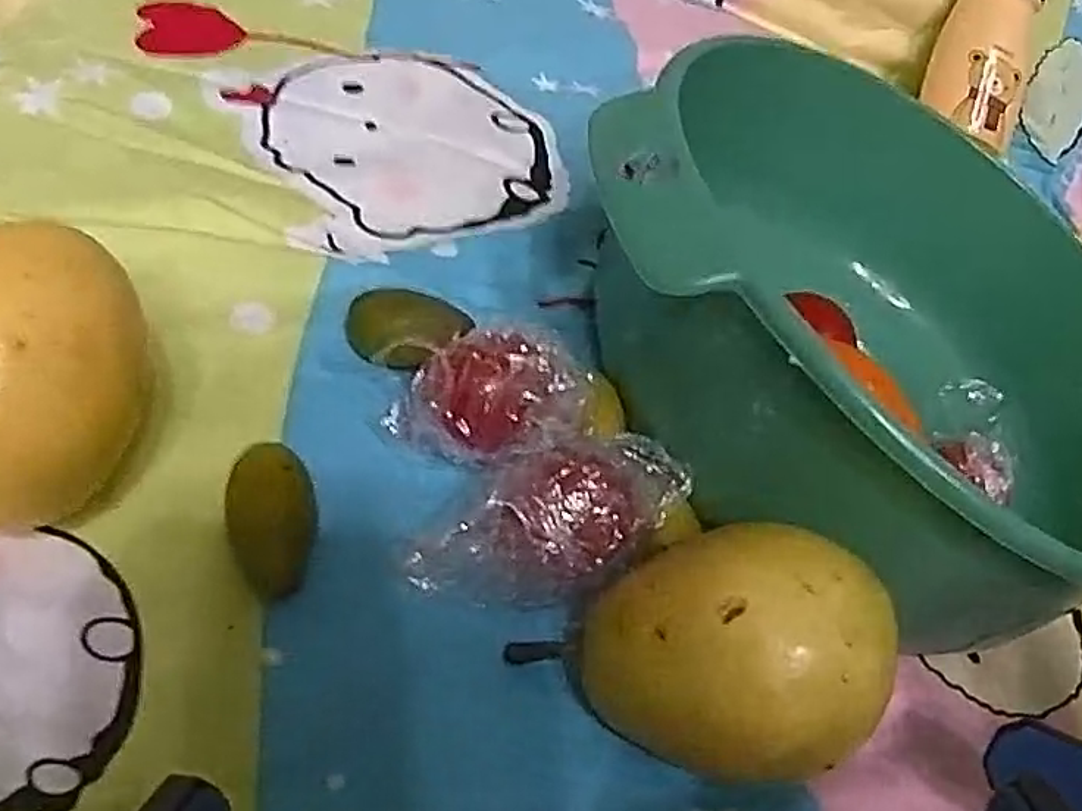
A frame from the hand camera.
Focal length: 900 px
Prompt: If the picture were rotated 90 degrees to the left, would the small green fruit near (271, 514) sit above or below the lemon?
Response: above

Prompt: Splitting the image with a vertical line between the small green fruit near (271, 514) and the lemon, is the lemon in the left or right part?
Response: left

